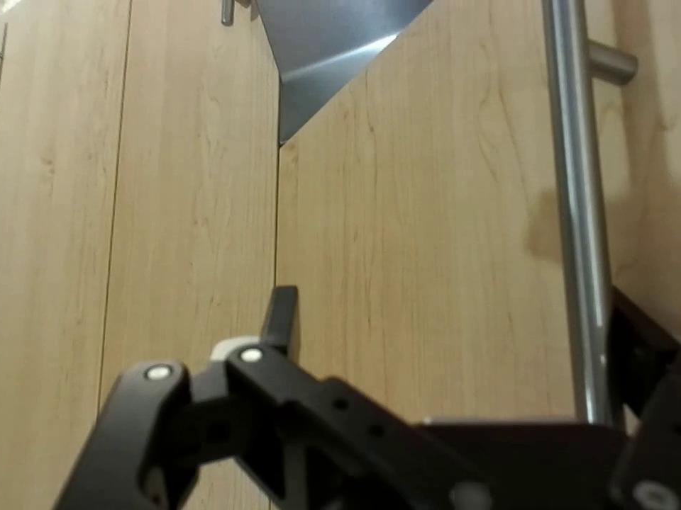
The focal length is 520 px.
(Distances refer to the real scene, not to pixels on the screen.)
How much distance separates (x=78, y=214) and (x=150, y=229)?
153mm

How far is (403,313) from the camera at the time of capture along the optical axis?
1.247 feet

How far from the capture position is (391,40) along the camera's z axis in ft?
1.396

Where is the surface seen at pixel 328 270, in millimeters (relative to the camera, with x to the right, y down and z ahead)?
(-9, 12, 425)

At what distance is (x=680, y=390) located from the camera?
3.76 inches

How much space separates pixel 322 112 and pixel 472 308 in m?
0.219

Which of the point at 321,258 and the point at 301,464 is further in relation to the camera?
the point at 321,258

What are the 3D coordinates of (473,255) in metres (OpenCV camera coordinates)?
(0.092, 0.000, 0.357)

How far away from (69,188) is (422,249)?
51.2 cm

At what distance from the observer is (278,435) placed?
0.323ft

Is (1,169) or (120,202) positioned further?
(1,169)

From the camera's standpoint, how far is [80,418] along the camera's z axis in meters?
0.587

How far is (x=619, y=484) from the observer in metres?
0.073

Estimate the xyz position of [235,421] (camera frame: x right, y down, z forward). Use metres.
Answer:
(-0.023, 0.037, 0.114)

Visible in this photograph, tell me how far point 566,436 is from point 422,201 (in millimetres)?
304

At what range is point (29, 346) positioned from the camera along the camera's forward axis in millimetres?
673

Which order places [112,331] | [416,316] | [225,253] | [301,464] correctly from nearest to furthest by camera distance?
[301,464] → [416,316] → [225,253] → [112,331]

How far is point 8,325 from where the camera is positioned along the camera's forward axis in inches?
28.06

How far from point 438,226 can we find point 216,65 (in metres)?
0.318

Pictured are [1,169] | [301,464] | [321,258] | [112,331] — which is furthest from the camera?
[1,169]

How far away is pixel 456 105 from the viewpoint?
38.3cm

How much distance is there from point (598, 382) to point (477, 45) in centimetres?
30.7
